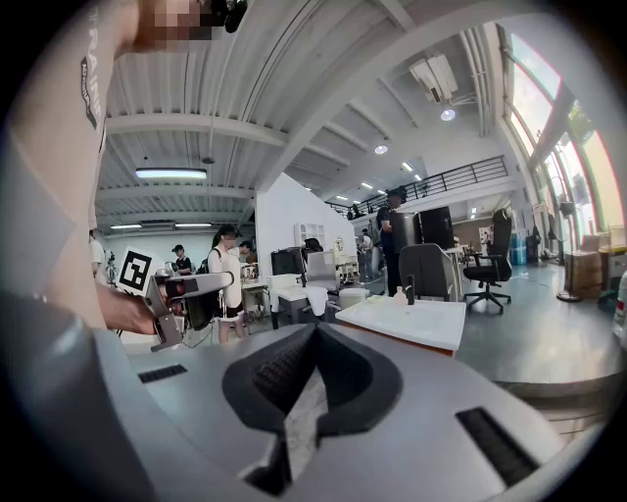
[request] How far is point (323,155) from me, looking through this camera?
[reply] Around 6361 millimeters.
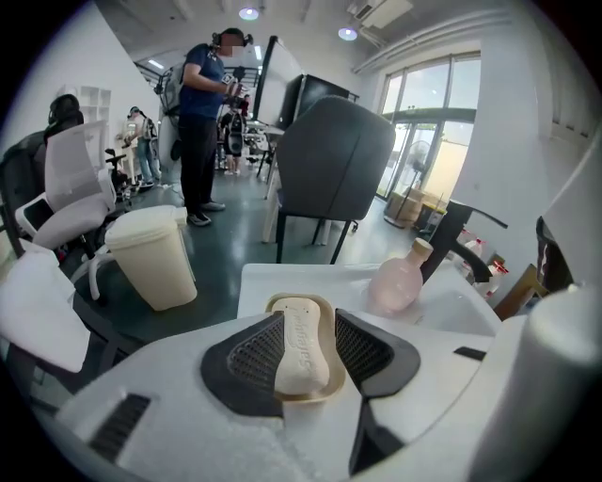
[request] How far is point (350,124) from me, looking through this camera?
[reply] Around 338 millimeters.
